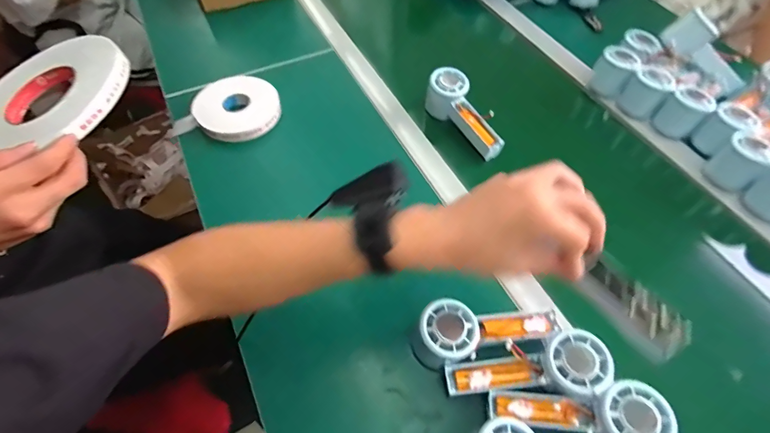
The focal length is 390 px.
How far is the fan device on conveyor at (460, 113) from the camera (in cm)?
58.6
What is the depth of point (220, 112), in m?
0.60
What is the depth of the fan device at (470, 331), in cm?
40.1
